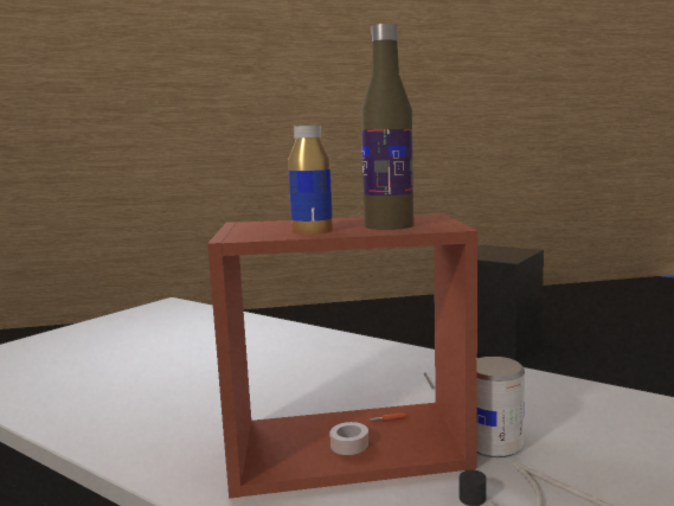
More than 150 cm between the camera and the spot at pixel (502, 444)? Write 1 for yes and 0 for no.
0

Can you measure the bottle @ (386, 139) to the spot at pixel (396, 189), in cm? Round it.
Approx. 6 cm

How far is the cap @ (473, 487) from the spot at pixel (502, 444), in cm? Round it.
Approx. 11 cm

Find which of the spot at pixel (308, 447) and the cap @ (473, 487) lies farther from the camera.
The spot at pixel (308, 447)

